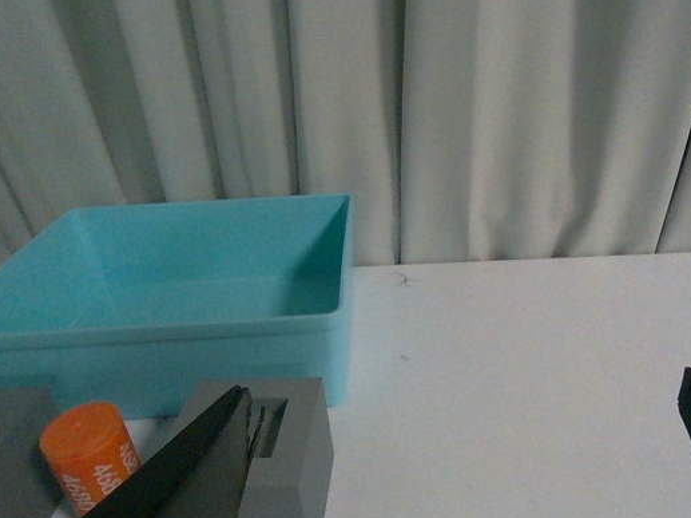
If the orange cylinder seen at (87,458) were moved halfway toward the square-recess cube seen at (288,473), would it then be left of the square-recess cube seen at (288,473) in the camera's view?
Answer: Yes.
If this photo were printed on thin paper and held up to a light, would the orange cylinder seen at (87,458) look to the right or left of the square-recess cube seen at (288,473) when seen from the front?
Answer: Left.
